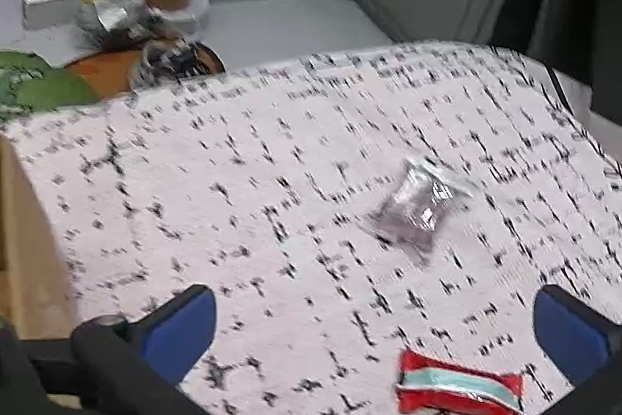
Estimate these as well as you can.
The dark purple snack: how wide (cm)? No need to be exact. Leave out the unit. 4
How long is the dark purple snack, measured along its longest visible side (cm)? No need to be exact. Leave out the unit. 6
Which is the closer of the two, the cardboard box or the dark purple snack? cardboard box
